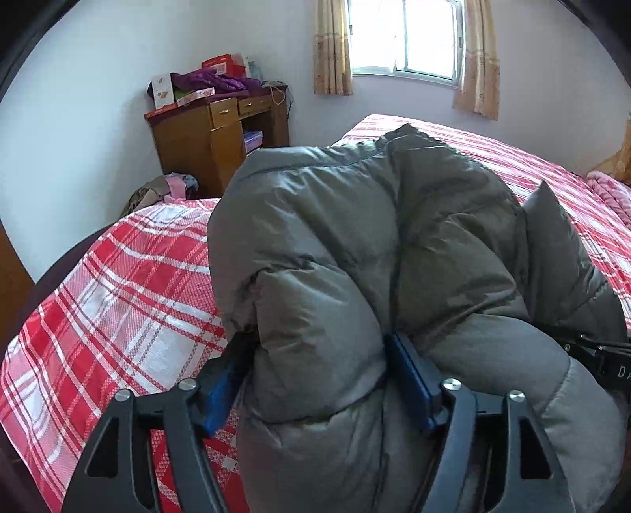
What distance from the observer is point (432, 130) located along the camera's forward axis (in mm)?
759

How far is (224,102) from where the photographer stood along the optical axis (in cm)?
112.5

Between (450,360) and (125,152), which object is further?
(125,152)

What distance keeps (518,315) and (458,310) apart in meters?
0.04

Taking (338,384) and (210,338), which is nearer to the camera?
(338,384)

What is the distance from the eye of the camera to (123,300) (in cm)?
19.1

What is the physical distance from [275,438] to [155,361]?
12.9 cm

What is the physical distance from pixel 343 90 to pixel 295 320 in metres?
2.14

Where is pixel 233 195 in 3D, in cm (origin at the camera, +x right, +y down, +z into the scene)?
(-4.3, -3.9, 11.7)

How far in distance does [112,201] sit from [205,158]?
669mm

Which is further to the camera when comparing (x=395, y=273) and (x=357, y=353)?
(x=395, y=273)

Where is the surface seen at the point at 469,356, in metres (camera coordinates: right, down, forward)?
(0.065, 0.036, 0.084)

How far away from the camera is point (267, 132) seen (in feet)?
5.81

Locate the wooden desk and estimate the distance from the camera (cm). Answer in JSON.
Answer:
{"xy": [213, 146], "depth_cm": 120.1}

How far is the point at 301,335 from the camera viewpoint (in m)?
0.09

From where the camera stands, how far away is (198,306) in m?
0.18

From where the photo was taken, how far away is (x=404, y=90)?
1.51 m

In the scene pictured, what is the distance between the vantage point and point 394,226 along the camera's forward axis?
0.12m
